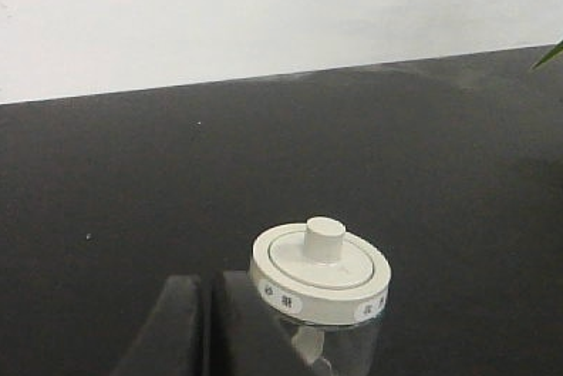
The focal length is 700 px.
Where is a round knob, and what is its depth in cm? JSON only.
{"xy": [323, 244], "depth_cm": 38.6}
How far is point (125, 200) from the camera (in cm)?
61.7
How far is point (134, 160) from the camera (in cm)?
69.7
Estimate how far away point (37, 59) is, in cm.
80.7
